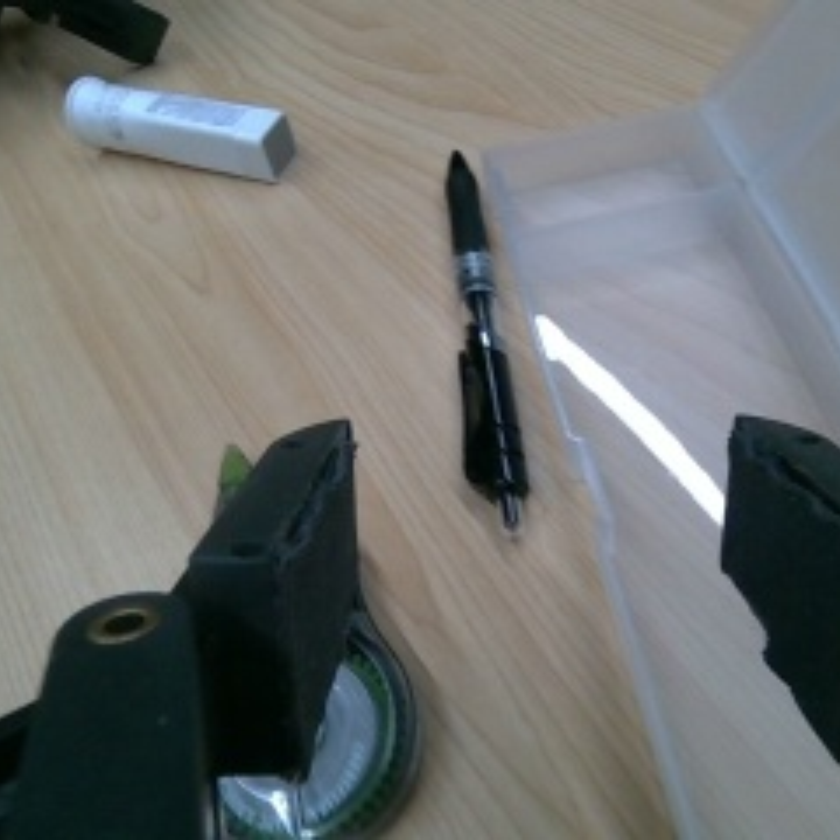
Input: If the white tube gets towed away from the middle of the image, which side goes first, right or left?
Output: Left.
Input: Is the pixel column number of the white tube higher than that of the image's centre column?
Output: No.
